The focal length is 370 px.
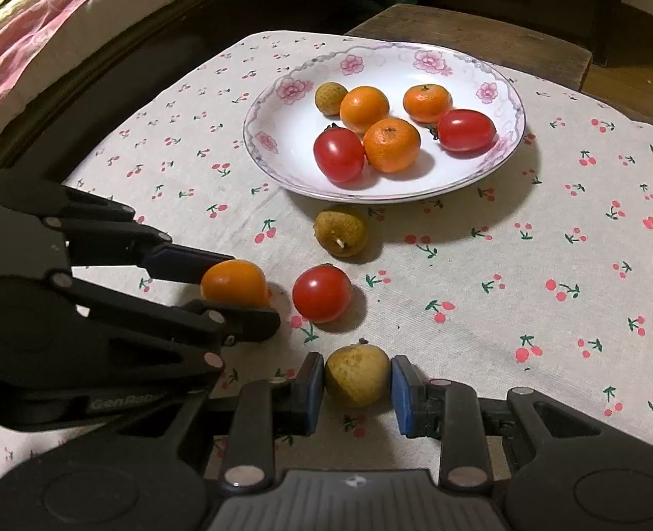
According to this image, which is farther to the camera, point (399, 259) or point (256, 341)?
point (399, 259)

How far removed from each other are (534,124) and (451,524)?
11.08 inches

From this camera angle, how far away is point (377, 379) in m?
0.135

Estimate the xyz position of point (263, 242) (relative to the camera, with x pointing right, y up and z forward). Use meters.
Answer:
(-0.039, 0.014, 0.231)

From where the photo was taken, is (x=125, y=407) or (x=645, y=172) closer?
(x=125, y=407)

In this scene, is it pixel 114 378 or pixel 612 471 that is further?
pixel 114 378

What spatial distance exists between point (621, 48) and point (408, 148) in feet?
3.828

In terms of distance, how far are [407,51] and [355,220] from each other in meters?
0.184

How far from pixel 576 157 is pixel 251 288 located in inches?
9.14

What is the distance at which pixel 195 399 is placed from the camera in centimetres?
8.6

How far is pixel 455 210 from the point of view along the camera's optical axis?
215 mm

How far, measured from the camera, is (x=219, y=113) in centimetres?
32.6

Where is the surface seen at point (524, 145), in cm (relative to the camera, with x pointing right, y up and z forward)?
(13.9, 8.7, 23.4)

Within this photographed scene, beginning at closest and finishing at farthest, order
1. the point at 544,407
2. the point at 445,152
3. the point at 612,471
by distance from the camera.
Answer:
the point at 612,471 → the point at 544,407 → the point at 445,152

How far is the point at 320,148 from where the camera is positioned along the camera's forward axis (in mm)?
222

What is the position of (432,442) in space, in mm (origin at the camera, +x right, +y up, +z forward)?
(46, -78, 151)

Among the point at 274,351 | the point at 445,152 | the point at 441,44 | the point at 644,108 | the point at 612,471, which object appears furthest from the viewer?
the point at 644,108

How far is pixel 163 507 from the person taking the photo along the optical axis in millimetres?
46

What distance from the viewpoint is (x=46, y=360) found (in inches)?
3.07

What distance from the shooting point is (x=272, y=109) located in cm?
26.7

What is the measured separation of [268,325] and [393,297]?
64 millimetres

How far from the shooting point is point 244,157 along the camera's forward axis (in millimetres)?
282

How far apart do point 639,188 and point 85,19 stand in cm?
54.5
